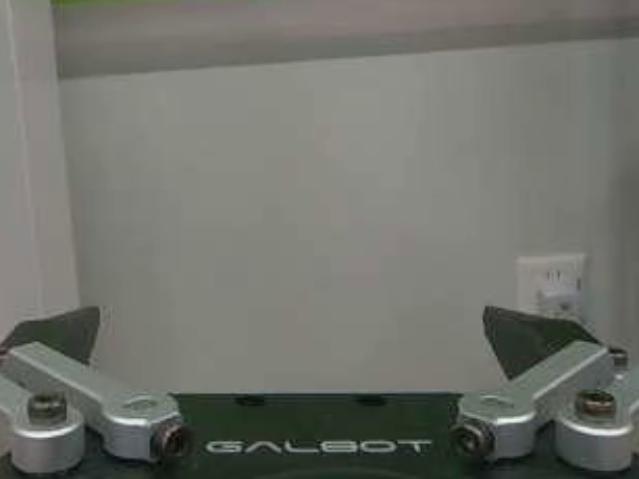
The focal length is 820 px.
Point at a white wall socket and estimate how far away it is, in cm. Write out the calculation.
Pixel: (550, 280)
Endpoints: (517, 288), (583, 288)
Size in pixels = 583 − 517 = 66 px
Physical size ≈ 7.9 cm
Distance = focal length × physical size ÷ size in pixels = 820 × 7.9 ÷ 66 = 98.2 cm
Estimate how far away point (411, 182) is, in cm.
98.5
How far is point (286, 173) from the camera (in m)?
0.979
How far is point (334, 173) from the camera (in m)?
0.981
